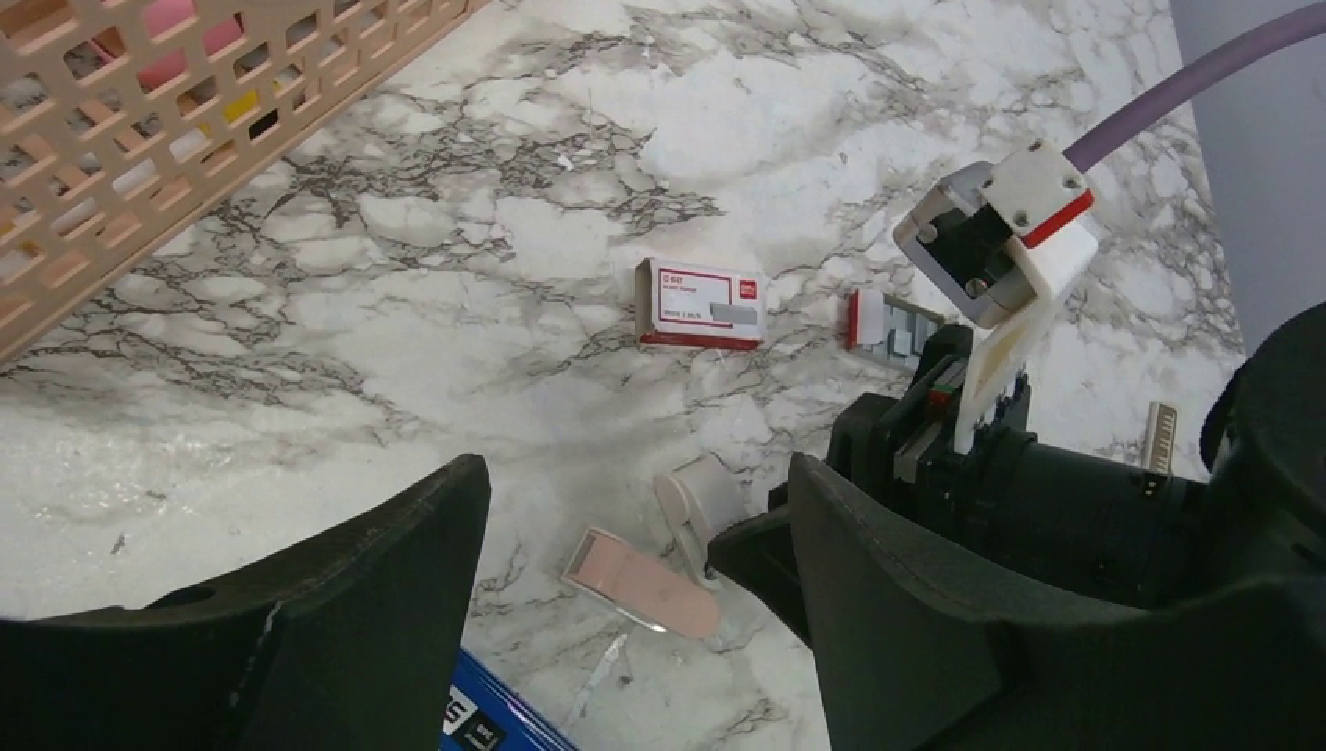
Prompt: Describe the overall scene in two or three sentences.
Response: A marble-patterned surface holds a few small items, including a printed cardboard box, a pinkish stapler-like object and part of a perforated basket. Dark gripper fingers reach in from the bottom, and another black robotic arm with a white mount and a purple cable comes in from the right.

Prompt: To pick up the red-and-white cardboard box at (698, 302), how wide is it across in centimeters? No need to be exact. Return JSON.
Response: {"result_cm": 4}

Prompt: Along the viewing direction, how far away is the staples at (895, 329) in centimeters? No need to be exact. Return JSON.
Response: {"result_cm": 41}

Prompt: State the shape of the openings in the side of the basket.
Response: Rounded rectangles

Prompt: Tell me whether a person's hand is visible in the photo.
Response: No, there is no person's hand in view.

